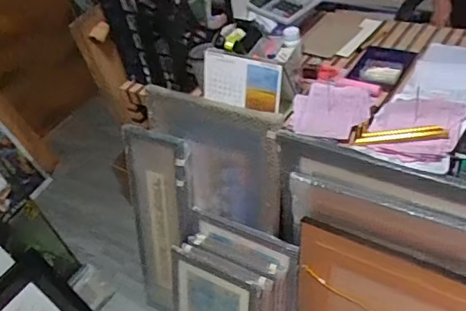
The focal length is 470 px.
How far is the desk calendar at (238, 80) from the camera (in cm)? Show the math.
Opposite edges: (203, 71), (281, 91)
Actual size ~ 20.2 cm
Apparent size = sqrt((281 - 203)**2 + (91 - 71)**2) = 81 px
Depth = focal length * actual size / apparent size = 470 * 20.2 / 81 = 117.2 cm
